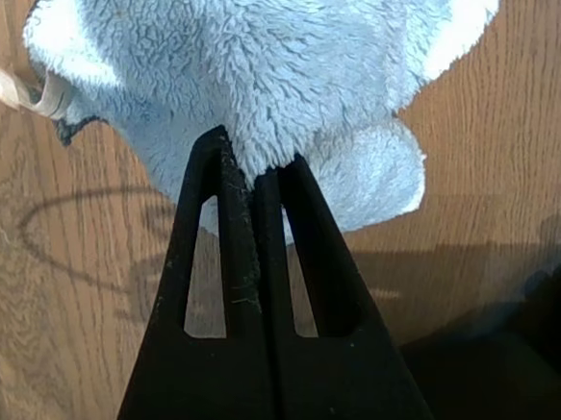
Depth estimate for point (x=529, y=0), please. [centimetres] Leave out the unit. 46.3
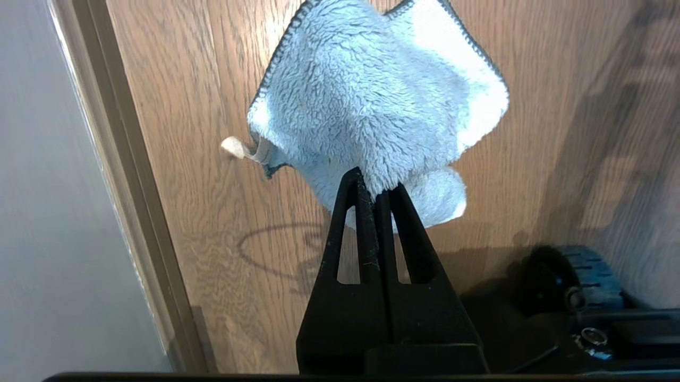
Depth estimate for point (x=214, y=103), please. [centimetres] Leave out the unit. 45.1
